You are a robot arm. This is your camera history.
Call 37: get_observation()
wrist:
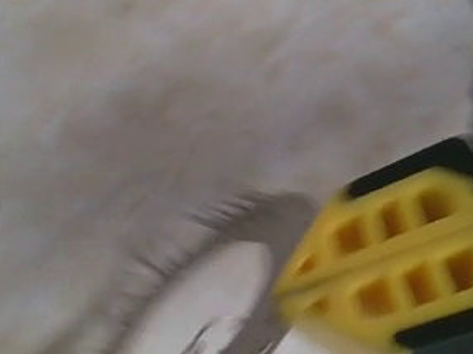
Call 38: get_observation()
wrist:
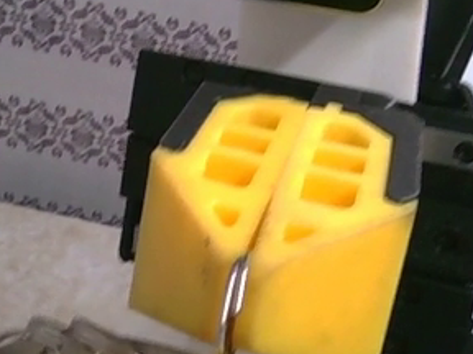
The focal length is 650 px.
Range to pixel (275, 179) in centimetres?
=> Pixel (275, 179) sits about 12.2 centimeters away.
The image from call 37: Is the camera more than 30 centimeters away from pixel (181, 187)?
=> yes
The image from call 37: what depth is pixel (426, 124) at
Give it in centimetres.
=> Its depth is about 54.2 centimeters.
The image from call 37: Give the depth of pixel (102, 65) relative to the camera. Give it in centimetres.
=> Around 40.2 centimeters.
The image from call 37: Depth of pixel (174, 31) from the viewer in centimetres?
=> Pixel (174, 31) sits about 44.5 centimeters away.
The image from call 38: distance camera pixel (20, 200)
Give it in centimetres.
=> Maybe 83.0 centimeters.
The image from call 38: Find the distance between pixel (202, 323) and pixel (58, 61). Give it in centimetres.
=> Looks like 69.2 centimeters.
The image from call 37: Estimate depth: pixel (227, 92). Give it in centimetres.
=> Approximately 44.5 centimeters.
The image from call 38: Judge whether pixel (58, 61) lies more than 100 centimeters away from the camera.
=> no
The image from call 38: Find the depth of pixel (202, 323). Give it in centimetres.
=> Approximately 10.5 centimeters.
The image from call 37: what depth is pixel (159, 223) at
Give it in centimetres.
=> Maybe 37.2 centimeters.
